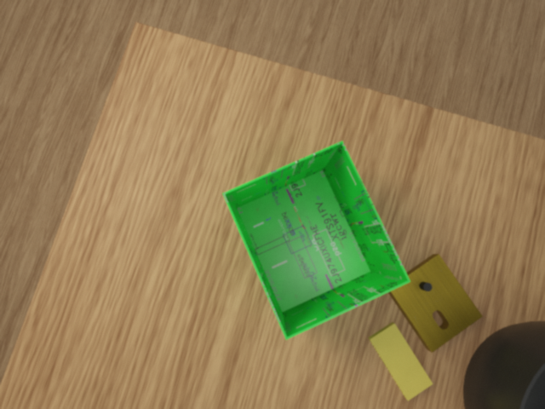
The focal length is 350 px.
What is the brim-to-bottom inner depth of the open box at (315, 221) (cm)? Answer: 10
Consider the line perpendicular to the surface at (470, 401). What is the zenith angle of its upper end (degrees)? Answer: 78
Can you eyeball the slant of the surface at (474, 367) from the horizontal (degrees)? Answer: 76
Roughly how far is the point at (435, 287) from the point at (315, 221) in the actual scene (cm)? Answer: 14
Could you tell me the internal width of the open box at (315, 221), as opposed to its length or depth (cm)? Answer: 11
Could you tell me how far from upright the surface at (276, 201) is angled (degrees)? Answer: 90
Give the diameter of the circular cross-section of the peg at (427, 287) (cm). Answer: 1
